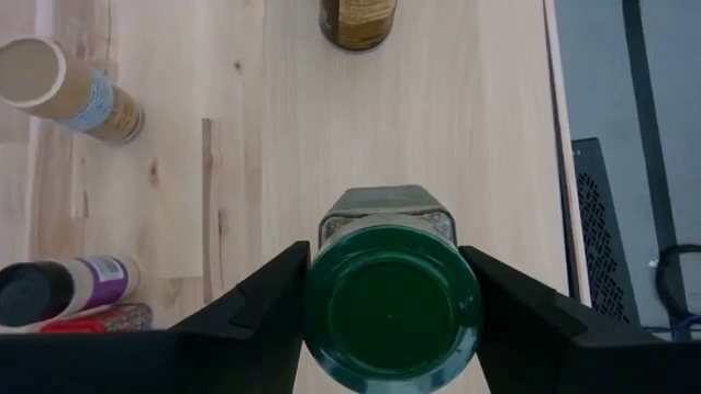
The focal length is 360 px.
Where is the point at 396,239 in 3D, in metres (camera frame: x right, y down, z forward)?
(0.011, 0.010, 0.082)

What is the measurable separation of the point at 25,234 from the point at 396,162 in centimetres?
38.6

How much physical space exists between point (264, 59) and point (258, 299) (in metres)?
0.21

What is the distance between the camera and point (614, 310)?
2.129 feet

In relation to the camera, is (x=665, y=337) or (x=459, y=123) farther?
(x=665, y=337)

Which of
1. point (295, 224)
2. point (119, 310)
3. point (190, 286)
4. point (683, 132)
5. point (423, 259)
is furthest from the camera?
point (683, 132)

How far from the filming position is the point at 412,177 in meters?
0.23

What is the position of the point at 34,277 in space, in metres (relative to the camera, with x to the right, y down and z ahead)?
(-0.223, 0.057, 0.249)

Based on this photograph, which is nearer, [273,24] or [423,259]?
[423,259]

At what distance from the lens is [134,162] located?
37.2 cm

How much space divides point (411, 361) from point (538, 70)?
23.6 centimetres

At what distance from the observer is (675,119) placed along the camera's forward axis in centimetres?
130.9

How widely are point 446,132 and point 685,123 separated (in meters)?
1.61

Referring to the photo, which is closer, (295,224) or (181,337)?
(181,337)

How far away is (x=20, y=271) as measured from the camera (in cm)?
24.9

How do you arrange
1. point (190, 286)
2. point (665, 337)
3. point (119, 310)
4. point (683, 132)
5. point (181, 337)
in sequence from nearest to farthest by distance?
point (181, 337) < point (119, 310) < point (190, 286) < point (665, 337) < point (683, 132)

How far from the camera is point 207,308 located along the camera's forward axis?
0.07 meters

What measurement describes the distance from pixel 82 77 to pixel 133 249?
16.9cm

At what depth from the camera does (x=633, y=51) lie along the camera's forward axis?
1.34 metres

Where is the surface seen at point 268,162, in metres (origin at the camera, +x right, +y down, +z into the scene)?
(-0.053, -0.022, 0.230)

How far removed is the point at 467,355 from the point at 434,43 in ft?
0.71

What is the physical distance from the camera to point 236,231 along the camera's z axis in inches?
14.49

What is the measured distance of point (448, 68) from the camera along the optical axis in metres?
0.24
